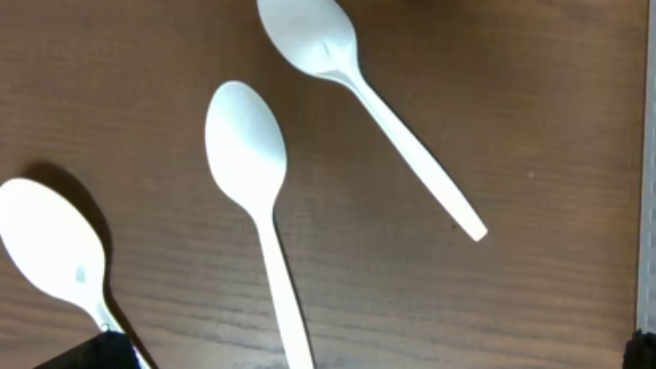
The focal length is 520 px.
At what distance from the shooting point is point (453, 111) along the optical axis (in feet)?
0.852

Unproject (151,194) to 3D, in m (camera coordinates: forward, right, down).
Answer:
(0.261, -0.085, 0.005)

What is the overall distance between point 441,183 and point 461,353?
3.44 inches

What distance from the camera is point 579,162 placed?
260mm

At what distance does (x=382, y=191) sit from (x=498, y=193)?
59 millimetres

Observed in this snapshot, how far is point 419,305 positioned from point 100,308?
15.4 centimetres

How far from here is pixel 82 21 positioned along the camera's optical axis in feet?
0.851

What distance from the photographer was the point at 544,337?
261mm

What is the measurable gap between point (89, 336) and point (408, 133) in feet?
0.602

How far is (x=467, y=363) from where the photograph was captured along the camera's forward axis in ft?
0.858

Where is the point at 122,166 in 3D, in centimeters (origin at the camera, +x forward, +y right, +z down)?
(26.0, -9.8, -0.9)

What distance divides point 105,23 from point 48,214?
0.309 feet

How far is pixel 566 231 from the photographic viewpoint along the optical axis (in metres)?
0.260

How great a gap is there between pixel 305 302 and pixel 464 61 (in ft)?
0.476

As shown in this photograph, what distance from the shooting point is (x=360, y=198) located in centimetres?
26.0

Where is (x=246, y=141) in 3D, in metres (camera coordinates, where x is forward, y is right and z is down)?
(0.257, -0.039, -0.021)

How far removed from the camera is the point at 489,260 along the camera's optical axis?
0.855ft

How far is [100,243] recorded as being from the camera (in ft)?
0.834
